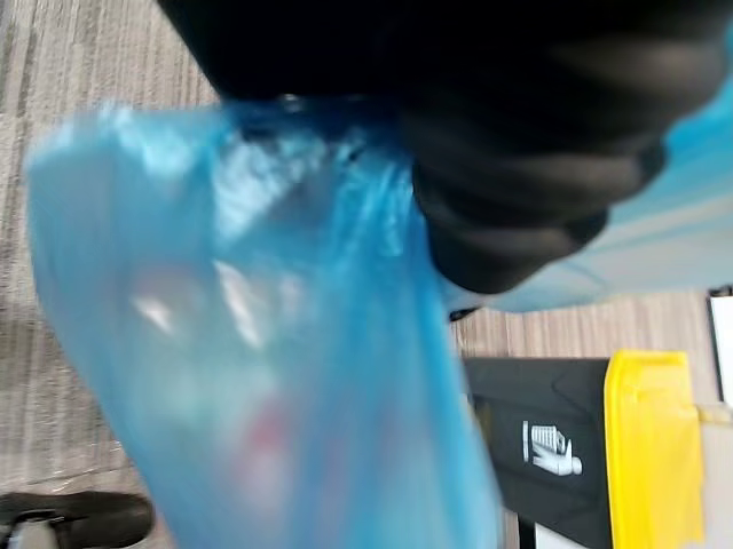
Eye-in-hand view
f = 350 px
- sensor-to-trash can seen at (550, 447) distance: 22 inches
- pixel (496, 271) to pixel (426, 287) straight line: 1 inch
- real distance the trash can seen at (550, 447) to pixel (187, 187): 25 inches
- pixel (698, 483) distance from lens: 25 inches
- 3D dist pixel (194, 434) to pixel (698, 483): 35 inches
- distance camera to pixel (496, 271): 3 inches
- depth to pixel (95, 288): 4 inches
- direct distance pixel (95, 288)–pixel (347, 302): 3 inches
